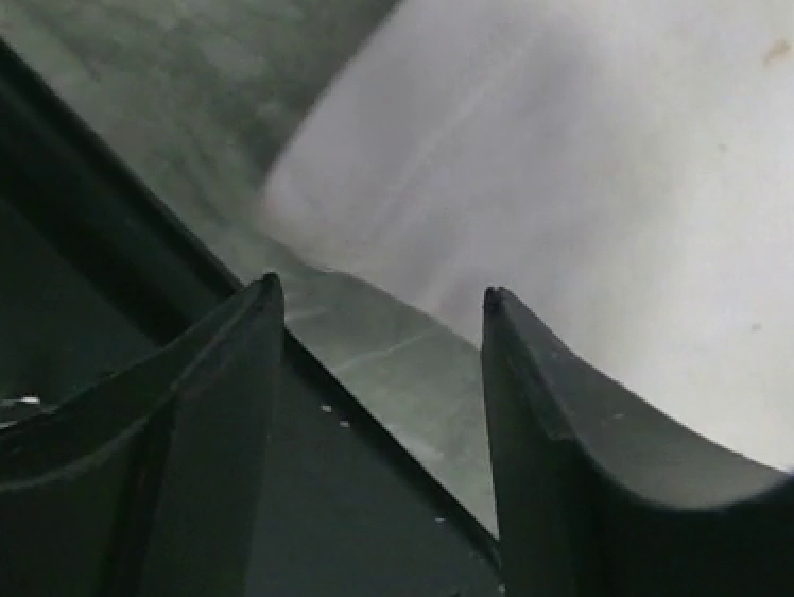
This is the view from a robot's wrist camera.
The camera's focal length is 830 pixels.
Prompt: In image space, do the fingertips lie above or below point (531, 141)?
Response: Below

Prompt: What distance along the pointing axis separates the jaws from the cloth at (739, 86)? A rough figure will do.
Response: Approximately 0.02 meters

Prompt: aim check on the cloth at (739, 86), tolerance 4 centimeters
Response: No

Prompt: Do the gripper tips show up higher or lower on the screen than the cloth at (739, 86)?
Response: Lower

